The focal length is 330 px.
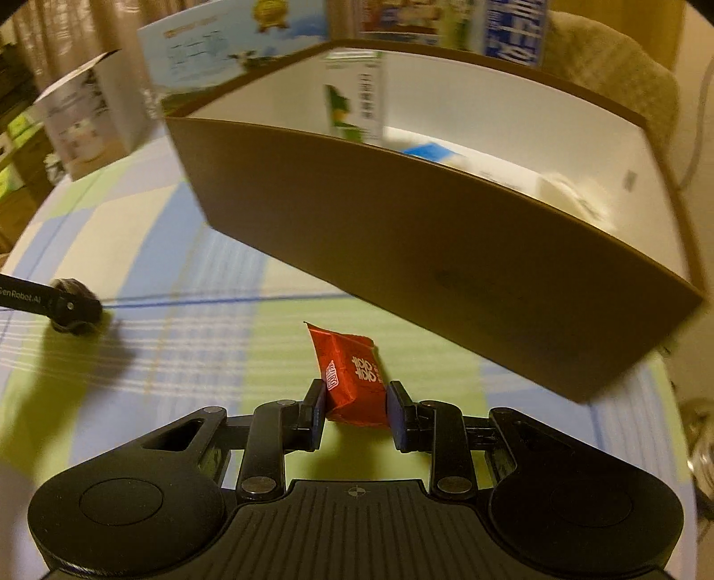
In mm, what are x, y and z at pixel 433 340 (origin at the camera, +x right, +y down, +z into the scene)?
(49, 20, 210)

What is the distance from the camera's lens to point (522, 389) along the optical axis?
7.26 inches

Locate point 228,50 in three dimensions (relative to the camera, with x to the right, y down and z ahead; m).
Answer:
(-0.175, -0.353, 0.329)

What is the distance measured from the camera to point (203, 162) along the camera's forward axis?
0.669ft

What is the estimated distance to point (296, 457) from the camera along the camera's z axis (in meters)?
0.172

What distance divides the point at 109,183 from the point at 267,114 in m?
0.298

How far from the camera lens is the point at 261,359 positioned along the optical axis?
0.687 feet

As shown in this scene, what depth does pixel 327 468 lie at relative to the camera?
168 millimetres

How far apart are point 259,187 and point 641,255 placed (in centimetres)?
20.2

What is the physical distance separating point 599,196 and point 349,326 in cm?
30.4

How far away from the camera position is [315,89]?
0.313 m

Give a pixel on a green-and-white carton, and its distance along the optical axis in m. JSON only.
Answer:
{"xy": [353, 103], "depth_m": 0.274}

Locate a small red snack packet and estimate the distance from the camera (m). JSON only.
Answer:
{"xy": [353, 379], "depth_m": 0.136}

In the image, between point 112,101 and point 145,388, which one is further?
point 112,101

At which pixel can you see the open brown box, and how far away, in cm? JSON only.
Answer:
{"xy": [446, 241], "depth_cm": 14.4}

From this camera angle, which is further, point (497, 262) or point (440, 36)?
point (440, 36)

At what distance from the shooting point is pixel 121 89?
1.169ft

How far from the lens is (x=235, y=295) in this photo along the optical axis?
0.240 metres

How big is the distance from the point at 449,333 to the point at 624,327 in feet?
0.353

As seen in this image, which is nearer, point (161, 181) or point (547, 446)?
point (547, 446)
